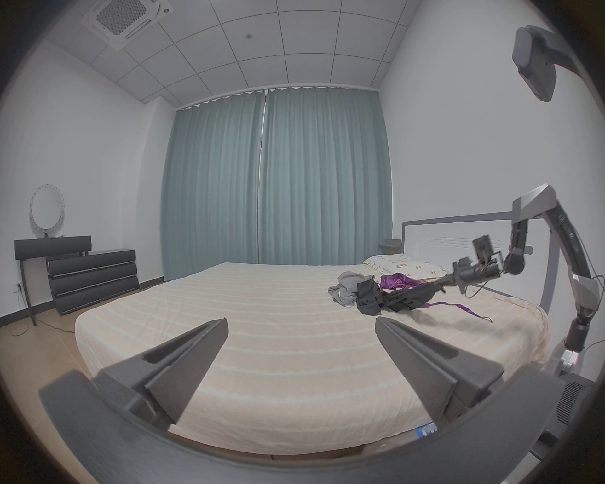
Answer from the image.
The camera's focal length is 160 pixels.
**depth of point column 443, row 167
Answer in mm. A rough figure will do. Just the number.**
964

**Need depth of point column 265, row 282 from the camera. Answer in mm. A rough figure will do. Just the number.**
1051

**Estimate the camera's range to point column 394, row 310. Answer in mm. A rough figure will do. Just the number.**
601

**Along the viewing direction, how far away is point column 232, row 188? Answer in mm. A rough figure will do. Just the number.**
1945

**From where this photo was taken, how far away is point column 244, row 316? Answer in mm. A rough figure will do. Just the number.**
593

**Which one is more in the foreground, point column 420, row 123 or point column 268, row 193?**
point column 420, row 123

**Kindly provide the distance between point column 265, row 282 and point column 443, row 167. Answer in mm. A rough figure will do. Just the number.**
1612

